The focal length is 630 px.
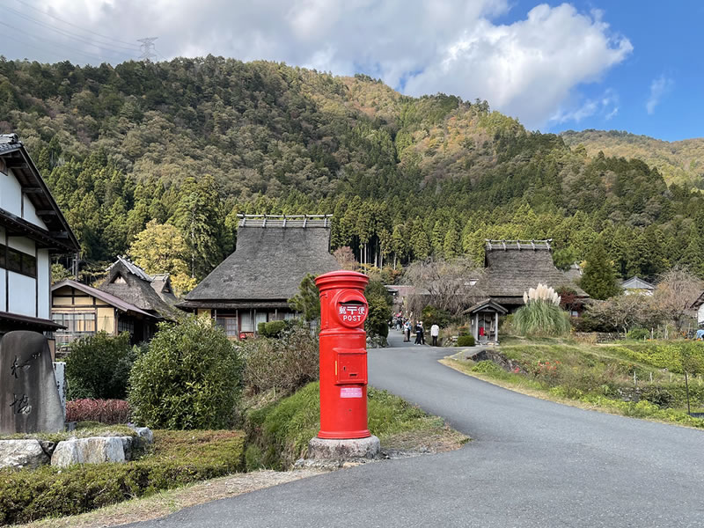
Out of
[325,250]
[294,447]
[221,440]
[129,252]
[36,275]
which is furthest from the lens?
[129,252]

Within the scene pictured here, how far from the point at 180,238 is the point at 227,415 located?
4696 centimetres

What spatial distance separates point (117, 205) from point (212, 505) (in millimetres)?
70649

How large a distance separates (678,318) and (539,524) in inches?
1601

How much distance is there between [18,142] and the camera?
1680cm

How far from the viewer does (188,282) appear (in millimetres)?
55906

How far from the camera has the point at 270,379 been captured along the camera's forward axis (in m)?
16.8

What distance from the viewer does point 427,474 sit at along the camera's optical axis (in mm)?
7055

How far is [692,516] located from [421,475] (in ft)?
8.83

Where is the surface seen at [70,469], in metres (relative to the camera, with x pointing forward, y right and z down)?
(6.91, -3.11, 2.27)

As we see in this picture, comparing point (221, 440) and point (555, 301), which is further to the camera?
point (555, 301)

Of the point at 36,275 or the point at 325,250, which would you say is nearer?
the point at 36,275

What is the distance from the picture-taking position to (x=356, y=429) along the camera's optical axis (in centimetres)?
831

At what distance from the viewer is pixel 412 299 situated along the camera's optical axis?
4628 centimetres

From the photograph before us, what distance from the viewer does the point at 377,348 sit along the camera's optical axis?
32.1 meters

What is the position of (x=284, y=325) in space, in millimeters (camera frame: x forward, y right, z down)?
(29516, -3178, 2887)

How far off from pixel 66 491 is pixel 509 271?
39.2 meters

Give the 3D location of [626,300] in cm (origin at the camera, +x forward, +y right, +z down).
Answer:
(3716, 1629, 217)

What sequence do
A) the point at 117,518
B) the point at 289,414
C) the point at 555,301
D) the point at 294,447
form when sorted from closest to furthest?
the point at 117,518 → the point at 294,447 → the point at 289,414 → the point at 555,301

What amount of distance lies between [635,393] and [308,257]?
21485 mm

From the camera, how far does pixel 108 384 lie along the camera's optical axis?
18312mm

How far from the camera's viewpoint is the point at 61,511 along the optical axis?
634cm

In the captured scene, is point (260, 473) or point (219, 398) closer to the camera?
point (260, 473)
